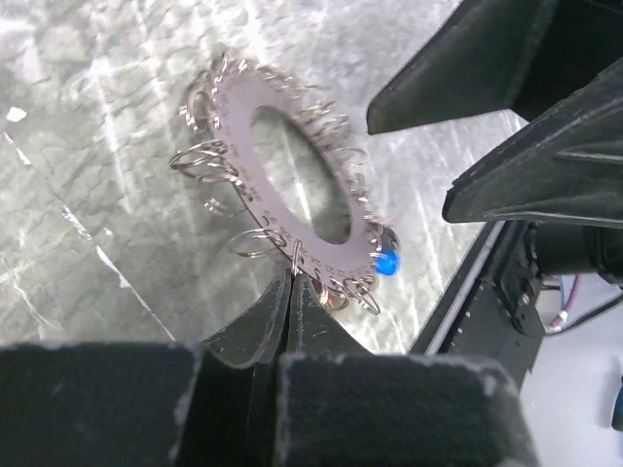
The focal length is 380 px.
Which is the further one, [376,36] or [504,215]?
[376,36]

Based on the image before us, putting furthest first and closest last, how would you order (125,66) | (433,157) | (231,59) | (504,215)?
(433,157), (231,59), (125,66), (504,215)

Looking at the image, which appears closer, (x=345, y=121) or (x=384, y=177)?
(x=345, y=121)

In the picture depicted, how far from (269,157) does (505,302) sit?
29.3cm

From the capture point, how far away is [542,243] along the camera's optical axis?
419mm

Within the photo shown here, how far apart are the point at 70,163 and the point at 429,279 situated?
269mm

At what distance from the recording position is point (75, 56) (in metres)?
0.178

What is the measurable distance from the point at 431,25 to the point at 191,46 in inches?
11.21

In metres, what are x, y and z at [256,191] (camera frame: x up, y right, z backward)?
(0.018, -0.022, -0.157)

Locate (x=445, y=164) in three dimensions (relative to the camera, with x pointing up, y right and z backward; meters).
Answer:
(0.069, 0.130, -0.367)

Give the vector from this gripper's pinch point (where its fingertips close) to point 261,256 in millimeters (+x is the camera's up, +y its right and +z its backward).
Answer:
(6, -22, -70)

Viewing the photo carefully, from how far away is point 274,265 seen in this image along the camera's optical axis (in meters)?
0.229

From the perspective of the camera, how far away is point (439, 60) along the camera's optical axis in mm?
144

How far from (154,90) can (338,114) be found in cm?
13.4

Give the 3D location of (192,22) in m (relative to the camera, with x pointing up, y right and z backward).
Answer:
(0.124, -0.069, -0.220)

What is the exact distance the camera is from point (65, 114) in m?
0.172

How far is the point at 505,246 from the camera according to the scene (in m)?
0.410

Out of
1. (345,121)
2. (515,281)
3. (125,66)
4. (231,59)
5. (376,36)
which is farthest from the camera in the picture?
(515,281)

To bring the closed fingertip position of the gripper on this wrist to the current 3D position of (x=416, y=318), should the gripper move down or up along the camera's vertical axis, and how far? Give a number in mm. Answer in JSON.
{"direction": "down", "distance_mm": 48}

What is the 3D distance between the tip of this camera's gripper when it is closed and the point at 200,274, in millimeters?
73

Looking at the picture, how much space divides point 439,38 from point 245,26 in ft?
0.484

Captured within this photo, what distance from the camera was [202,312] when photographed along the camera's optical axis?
0.198 metres

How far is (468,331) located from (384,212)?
14.4cm

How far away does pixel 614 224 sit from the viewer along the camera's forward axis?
0.128m

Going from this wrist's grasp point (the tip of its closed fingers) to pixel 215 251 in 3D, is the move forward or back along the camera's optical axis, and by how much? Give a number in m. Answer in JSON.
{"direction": "forward", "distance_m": 0.058}

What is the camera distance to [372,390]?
0.032m

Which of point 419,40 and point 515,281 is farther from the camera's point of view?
point 515,281
